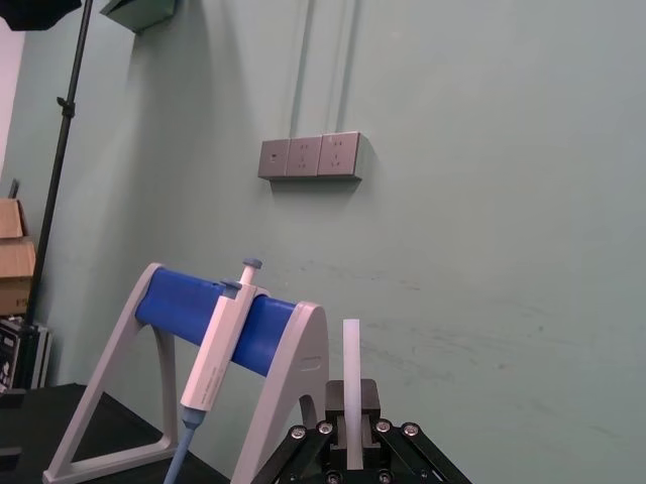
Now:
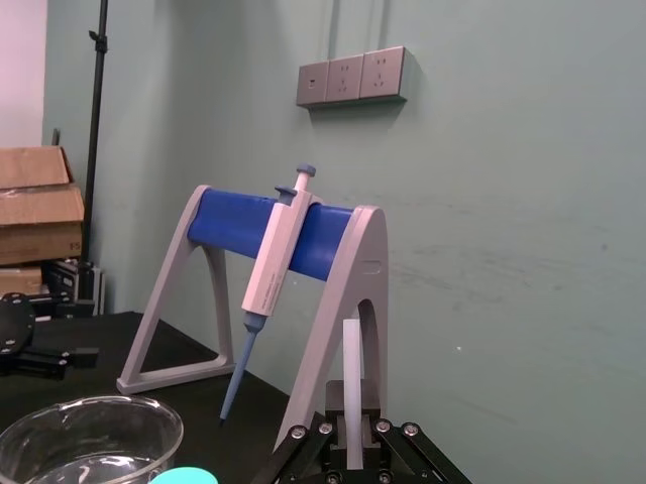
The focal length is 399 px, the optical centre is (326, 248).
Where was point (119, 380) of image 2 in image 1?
[46, 473]
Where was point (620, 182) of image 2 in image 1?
[551, 267]
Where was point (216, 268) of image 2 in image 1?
[164, 347]
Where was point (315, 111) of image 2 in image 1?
[276, 183]
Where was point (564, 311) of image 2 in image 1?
[508, 389]
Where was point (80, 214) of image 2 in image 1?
[31, 270]
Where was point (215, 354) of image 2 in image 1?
[159, 434]
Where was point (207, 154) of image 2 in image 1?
[169, 217]
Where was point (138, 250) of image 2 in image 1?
[91, 310]
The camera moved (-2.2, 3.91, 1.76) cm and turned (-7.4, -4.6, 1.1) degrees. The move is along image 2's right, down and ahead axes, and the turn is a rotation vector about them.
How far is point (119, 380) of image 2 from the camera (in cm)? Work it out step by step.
In image 1: (46, 473)
Lens distortion: small
With the camera's turn undone = (46, 473) rotated by (7.4, 4.6, -1.1) degrees = (109, 405)
Shift in y = 405 - 380 = 25 px
Pixels from centre = 405 - 248 = 157 px
Depth = (focal length * move down - pixels from centre * move ahead) / shift = (399 * 3.91 - 157 * 1.76) / 25 = (1560.09 - 276.32) / 25 = 1283.77 / 25 = 51.4 cm
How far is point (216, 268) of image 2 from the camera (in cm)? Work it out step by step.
In image 1: (164, 347)
Lens distortion: small
With the camera's turn undone = (164, 347) rotated by (7.4, 4.6, -1.1) degrees = (205, 294)
Shift in y = 294 - 268 = 26 px
Pixels from centre = 294 - 248 = 46 px
Depth = (focal length * move down - pixels from centre * move ahead) / shift = (399 * 3.91 - 46 * 1.76) / 26 = (1560.09 - 80.96) / 26 = 1479.13 / 26 = 56.9 cm
